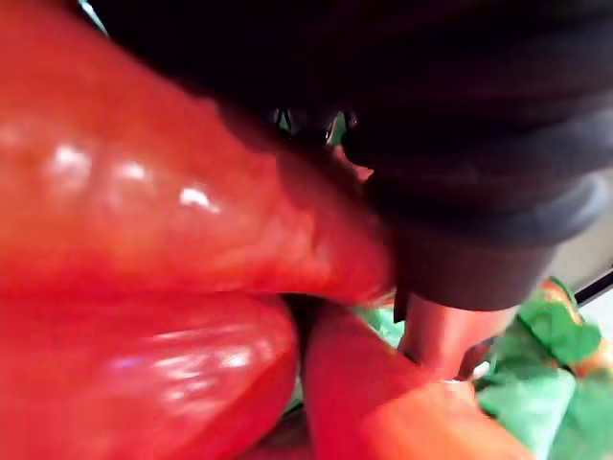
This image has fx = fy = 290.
From the lens, the spot at pixel (x=128, y=202) is about 4.5 centimetres away.
The spot at pixel (x=486, y=161) sits 3.8 centimetres from the camera.
Looking through the camera, the spot at pixel (x=375, y=190) is about 6.2 centimetres away.
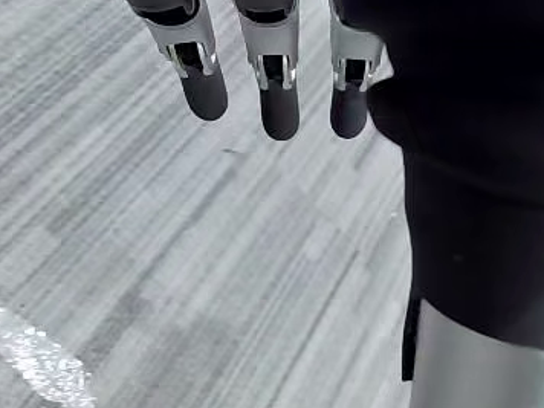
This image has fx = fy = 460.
From the lens, the spot at pixel (x=249, y=336) is about 69.9 centimetres away.
The spot at pixel (x=45, y=78) sits 62.7 centimetres from the camera.
Looking through the camera, the spot at pixel (x=385, y=229) is about 84.9 centimetres away.
